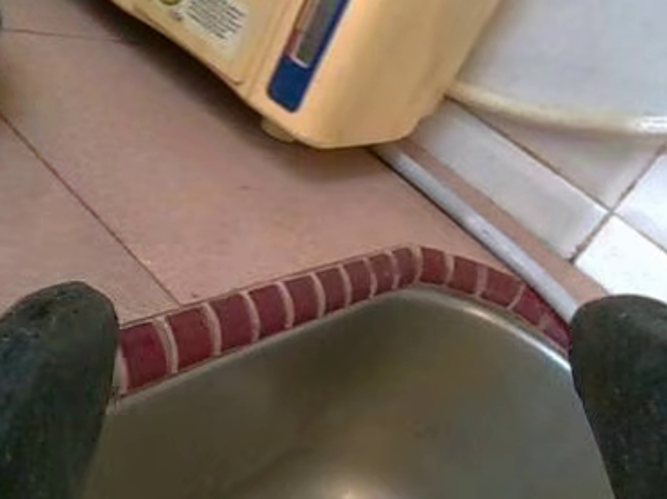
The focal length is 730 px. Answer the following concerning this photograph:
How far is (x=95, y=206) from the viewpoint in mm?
235

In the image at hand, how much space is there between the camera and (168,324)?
0.205 m

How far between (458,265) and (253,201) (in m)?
0.108

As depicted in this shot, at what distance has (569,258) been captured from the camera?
41.6cm

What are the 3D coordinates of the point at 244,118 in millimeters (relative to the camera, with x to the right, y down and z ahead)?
(-45, -65, 356)

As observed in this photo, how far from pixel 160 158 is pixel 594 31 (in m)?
0.250

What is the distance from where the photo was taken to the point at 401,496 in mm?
369

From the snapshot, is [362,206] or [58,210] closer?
[58,210]

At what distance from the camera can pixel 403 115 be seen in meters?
0.358

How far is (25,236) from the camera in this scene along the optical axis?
0.675 feet

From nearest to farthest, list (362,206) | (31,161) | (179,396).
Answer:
(179,396)
(31,161)
(362,206)

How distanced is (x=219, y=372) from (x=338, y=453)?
0.154m

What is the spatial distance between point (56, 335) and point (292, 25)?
0.241m

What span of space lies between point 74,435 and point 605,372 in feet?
0.215

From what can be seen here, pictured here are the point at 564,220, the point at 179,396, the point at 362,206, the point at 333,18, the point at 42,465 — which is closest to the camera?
the point at 42,465

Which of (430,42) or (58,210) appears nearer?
(58,210)

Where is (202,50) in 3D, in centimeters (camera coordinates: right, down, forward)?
(-5.9, -8.9, 32.0)

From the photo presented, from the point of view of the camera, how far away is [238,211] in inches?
10.92

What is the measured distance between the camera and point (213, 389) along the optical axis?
22.2 centimetres

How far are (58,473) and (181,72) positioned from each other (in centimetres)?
32.0

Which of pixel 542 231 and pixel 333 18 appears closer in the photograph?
pixel 333 18

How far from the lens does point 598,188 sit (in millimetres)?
403

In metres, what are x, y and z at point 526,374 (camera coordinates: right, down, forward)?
(0.091, 0.059, 0.338)
